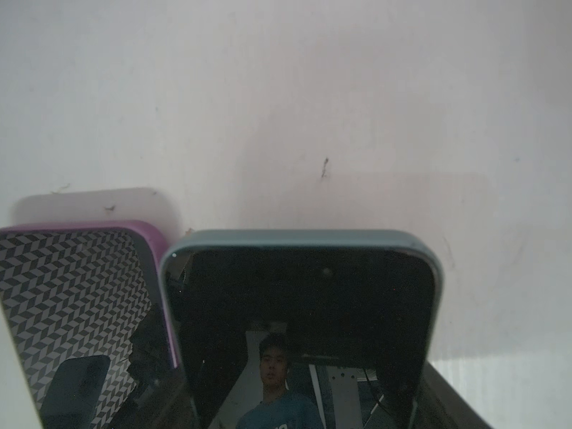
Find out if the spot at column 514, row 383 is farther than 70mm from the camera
yes
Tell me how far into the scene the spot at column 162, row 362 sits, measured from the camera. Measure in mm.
96mm
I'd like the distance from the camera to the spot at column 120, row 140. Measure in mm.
92mm
